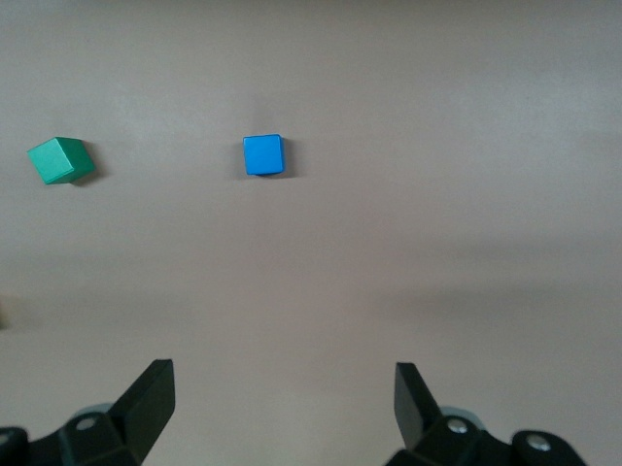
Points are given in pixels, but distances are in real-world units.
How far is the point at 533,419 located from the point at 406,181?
446 millimetres

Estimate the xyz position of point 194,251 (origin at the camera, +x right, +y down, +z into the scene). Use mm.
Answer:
(-181, 27, 573)

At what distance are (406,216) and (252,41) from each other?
0.330 meters

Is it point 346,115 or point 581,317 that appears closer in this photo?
point 346,115

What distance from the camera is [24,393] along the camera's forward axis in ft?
2.048

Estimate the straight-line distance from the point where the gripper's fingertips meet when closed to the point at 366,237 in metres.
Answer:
0.412

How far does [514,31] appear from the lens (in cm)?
50.7

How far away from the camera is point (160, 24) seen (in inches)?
20.36

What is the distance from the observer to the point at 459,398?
0.605m

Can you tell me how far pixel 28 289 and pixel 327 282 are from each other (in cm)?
47.3

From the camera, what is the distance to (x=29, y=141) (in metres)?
0.550

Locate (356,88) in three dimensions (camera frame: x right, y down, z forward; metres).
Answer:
(0.060, -0.205, 0.526)

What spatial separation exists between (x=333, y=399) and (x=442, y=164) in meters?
0.407

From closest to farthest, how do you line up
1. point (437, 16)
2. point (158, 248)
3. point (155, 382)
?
point (155, 382), point (437, 16), point (158, 248)

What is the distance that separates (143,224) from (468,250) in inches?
19.37

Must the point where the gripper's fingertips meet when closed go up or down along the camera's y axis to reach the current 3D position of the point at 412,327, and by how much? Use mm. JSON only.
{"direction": "down", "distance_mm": 86}

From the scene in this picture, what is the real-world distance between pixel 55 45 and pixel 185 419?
0.605 metres

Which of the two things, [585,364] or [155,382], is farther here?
[585,364]

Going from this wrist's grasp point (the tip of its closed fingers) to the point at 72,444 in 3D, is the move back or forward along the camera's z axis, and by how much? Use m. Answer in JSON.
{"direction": "back", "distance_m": 0.065}

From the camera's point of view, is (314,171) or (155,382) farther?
(314,171)

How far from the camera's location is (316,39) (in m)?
0.515

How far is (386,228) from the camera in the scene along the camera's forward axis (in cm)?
55.9

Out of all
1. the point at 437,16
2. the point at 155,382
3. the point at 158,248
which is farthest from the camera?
the point at 158,248

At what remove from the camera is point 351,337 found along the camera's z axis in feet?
1.940

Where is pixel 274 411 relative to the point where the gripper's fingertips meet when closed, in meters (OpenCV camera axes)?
(-0.054, 0.232, 0.455)

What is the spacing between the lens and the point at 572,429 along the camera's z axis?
609 mm

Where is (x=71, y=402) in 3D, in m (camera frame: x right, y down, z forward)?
(-0.407, 0.282, 0.625)
